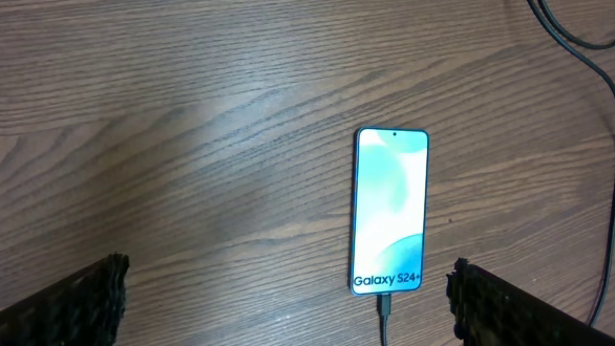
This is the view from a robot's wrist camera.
Checking alignment with the phone at (391, 148): does the arm go left or right?
right
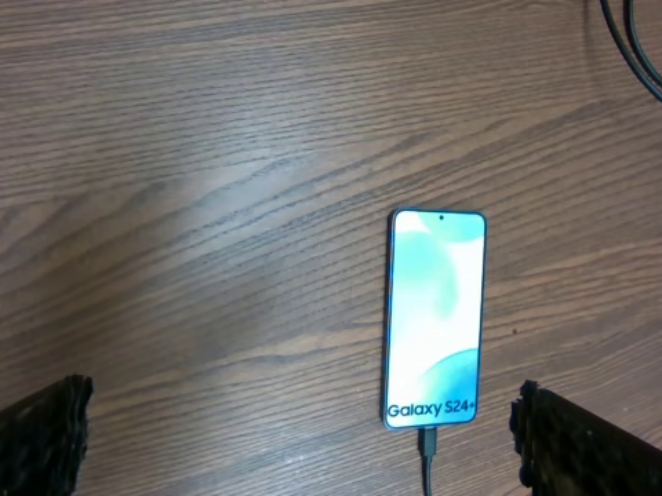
Checking alignment with the phone at (437, 239): does the arm go left or right?
right
